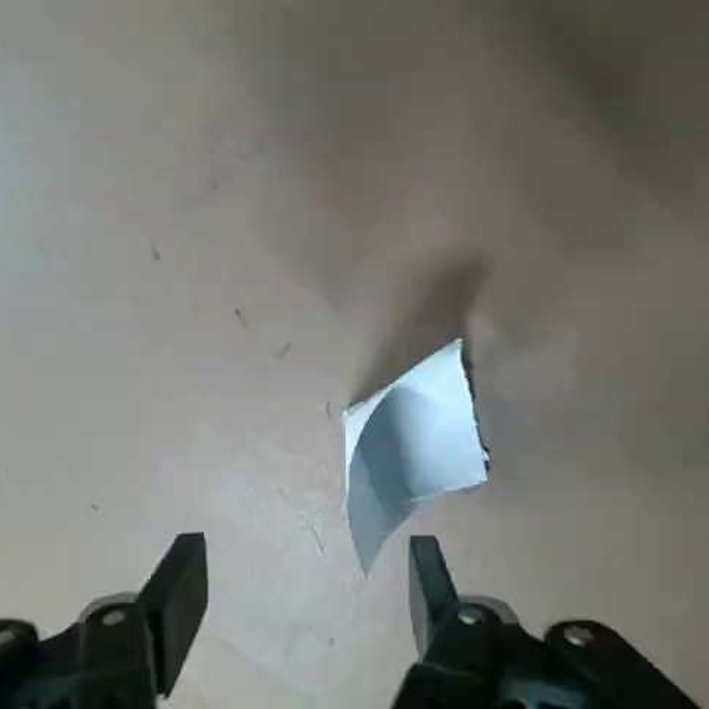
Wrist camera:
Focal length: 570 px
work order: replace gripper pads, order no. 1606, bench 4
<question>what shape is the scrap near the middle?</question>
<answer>it's roughly four-sided, with a curled-over edge that comes to a point at the bottom.</answer>
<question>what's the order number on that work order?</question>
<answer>the order number is 1606.</answer>
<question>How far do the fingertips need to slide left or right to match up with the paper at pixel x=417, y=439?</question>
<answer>36 millimeters to the right</answer>
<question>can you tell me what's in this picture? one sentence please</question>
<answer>a small curled piece of white paper lies on a plain beige surface, with two dark gripper fingers reaching in from the bottom.</answer>
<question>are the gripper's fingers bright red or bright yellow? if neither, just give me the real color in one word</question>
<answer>black</answer>
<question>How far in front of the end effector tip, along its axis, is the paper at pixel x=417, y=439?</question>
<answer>55 millimeters</answer>
